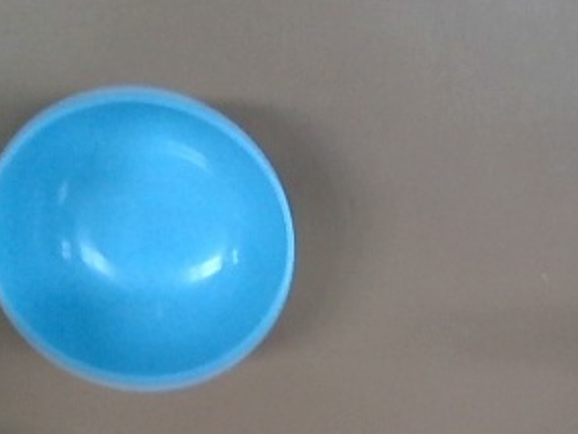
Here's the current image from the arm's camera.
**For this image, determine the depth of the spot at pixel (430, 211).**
Roughly 16.0 inches.

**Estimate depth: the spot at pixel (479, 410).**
About 17.0 inches.

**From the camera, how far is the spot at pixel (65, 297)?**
I'd say 14.7 inches.

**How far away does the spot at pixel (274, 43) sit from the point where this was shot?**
About 15.2 inches.

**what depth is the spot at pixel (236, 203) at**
The spot at pixel (236, 203) sits about 15.0 inches away.

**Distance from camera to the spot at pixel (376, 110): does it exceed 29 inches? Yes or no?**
No.

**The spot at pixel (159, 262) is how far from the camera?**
Looks like 15.5 inches.

